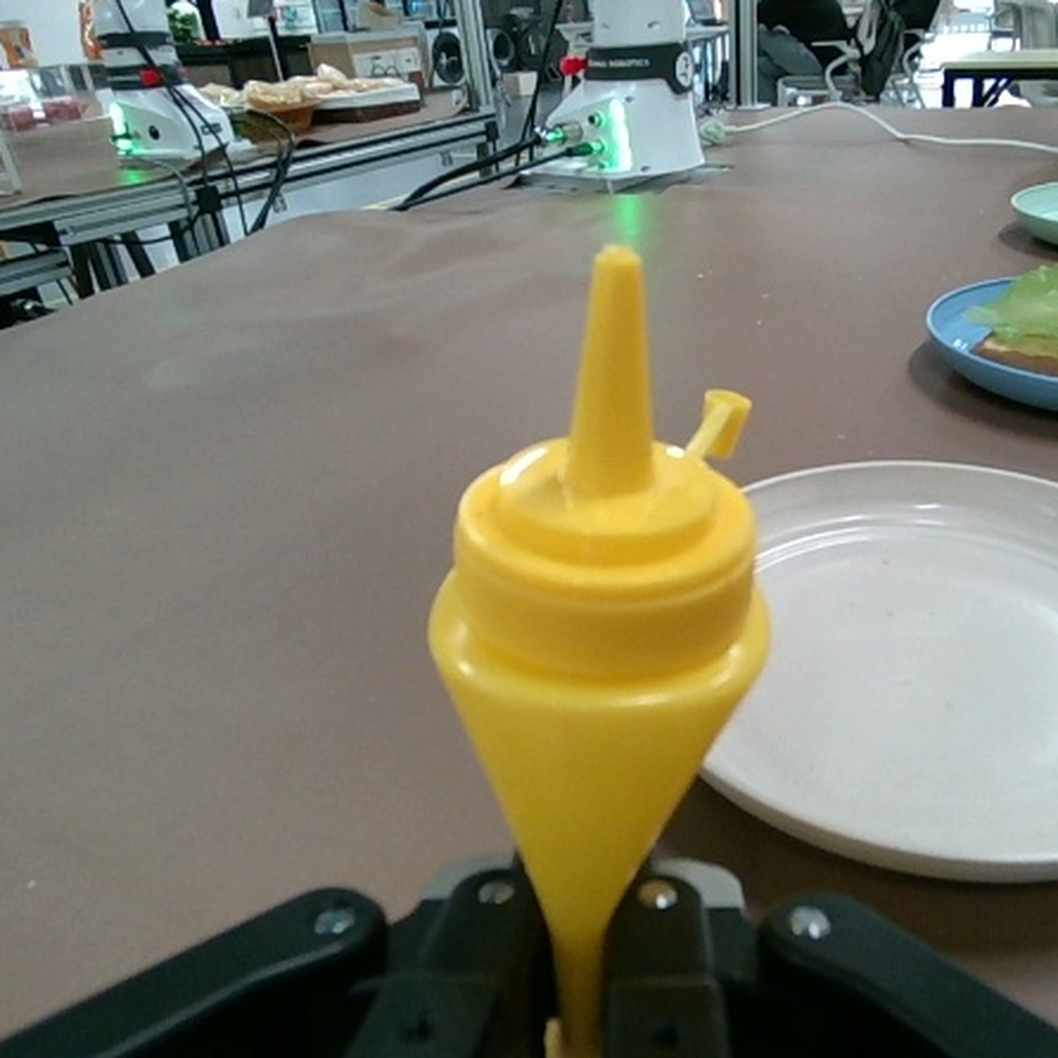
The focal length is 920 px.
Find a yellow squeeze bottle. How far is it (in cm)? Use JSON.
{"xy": [596, 617], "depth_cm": 10.5}
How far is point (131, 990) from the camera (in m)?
0.098
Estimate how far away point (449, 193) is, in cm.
106.9
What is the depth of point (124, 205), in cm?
141.3
